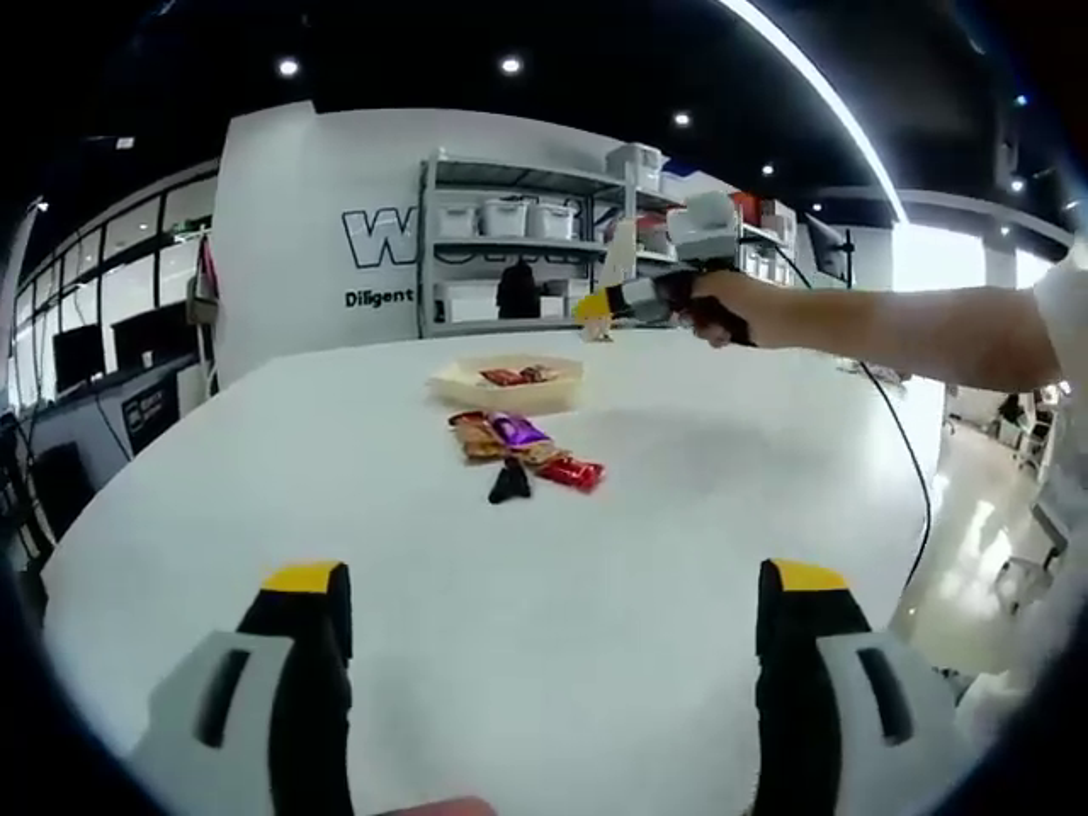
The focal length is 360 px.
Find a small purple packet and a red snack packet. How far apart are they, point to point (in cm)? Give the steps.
Small purple packet: at (515, 432), depth ≈ 31.1 cm
Red snack packet: at (568, 471), depth ≈ 25.8 cm
Difference across the image ≈ 5.0 cm
Depth difference = 31.1 - 25.8 = 5.3 cm
Straight-line distance = √(difference across the image² + depth difference²) = √(5.0² + 5.3²) = 7.3 cm
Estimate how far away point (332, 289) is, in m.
2.105
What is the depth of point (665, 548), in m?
0.184
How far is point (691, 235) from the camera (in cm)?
28.5
